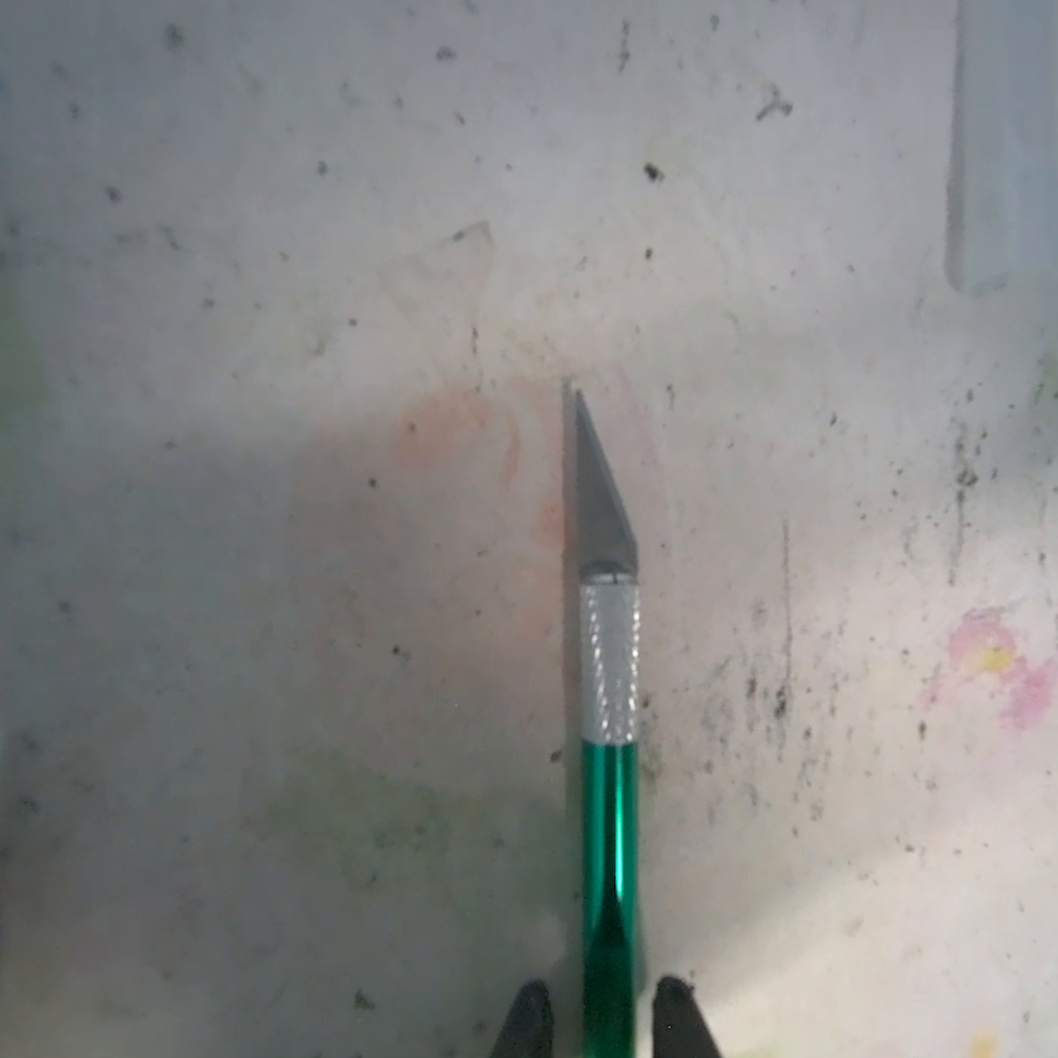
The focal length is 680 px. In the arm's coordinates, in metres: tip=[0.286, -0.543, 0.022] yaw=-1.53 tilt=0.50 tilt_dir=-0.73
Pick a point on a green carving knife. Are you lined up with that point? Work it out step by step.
Green carving knife: pixel (605, 544)
Where the gripper would land: (603, 986)
Offset right in the picture: about 0.000 m
Offset up in the picture: about 0.057 m
Picture right, in the arm's axes = (cos(yaw), sin(yaw)) = (cos(-1.53), sin(-1.53)) = (0.041, -0.999)
Picture up, in the arm's axes = (-sin(yaw), cos(yaw)) = (0.999, 0.041)
Move = offset right * picture right + offset up * picture up = 0.000 * (0.041, -0.999) + 0.057 * (0.999, 0.041) = (0.057, 0.002) m
New position = tip + move = (0.286, -0.543) + (0.057, 0.002) = (0.343, -0.541) m
Length of the move = sqrt(0.057^2 + 0.002^2) = 0.057 m
Lined up (within 0.02 m)? 0.057 >= 0.02, so no
